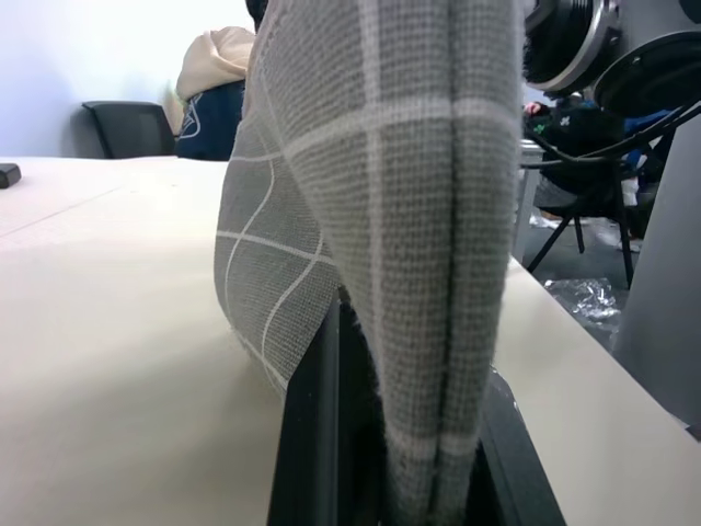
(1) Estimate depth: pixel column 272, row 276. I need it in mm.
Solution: 117 mm
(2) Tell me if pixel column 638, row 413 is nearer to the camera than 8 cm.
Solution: no
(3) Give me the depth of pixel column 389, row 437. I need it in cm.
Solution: 5.8 cm
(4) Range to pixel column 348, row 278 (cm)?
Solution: 6.4 cm
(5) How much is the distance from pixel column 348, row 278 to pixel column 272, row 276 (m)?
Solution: 0.056 m
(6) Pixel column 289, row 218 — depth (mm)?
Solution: 114 mm
